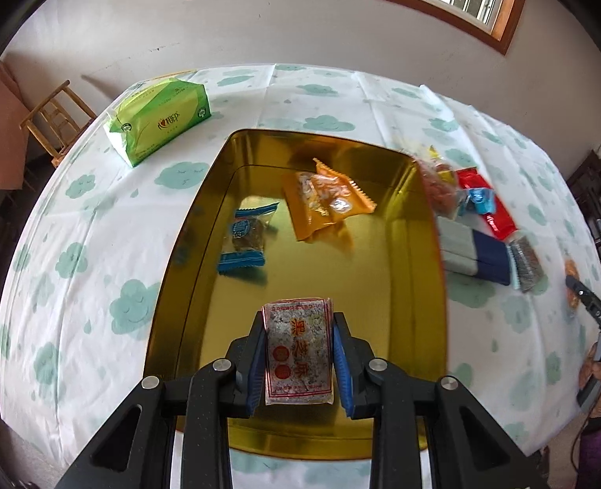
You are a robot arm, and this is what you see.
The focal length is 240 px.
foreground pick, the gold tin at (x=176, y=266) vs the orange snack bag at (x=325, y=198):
The gold tin
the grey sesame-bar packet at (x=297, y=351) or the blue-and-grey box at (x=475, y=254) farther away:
The blue-and-grey box
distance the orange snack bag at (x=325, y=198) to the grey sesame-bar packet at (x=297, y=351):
0.129 metres
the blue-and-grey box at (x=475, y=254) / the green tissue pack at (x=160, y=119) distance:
0.385 metres
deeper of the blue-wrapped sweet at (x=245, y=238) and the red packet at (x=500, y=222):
The red packet
